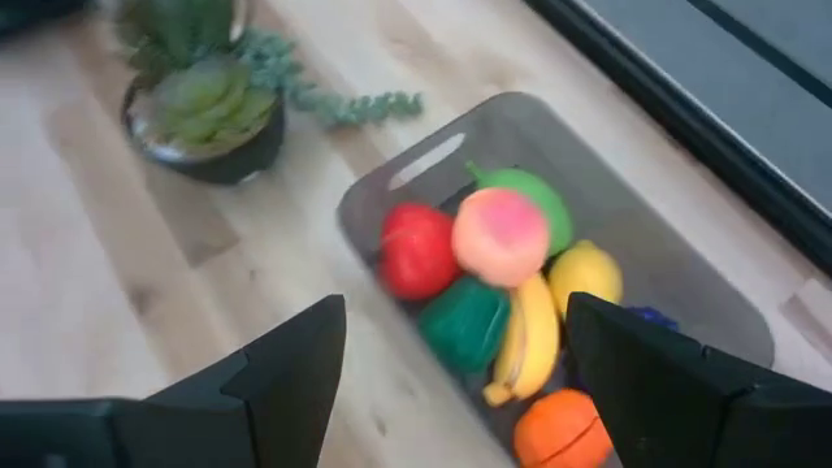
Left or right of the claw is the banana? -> Right
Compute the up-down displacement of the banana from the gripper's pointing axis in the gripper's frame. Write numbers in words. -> Down: ten centimetres
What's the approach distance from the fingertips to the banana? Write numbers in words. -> Ten centimetres
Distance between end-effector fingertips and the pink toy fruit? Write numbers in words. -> Twelve centimetres
